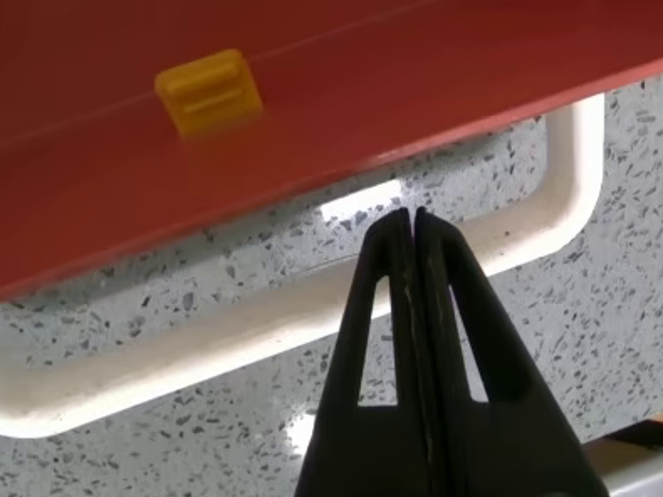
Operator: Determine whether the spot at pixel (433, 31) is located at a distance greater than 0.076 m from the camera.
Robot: Yes
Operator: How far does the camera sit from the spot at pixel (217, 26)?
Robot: 0.122 m
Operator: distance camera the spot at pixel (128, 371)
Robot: 0.128 m
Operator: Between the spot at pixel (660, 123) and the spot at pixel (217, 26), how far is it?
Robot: 0.131 m
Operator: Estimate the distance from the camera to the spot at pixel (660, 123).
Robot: 0.158 m
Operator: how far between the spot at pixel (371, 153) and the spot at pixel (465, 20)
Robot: 0.056 m
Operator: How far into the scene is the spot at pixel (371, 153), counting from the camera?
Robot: 0.076 m
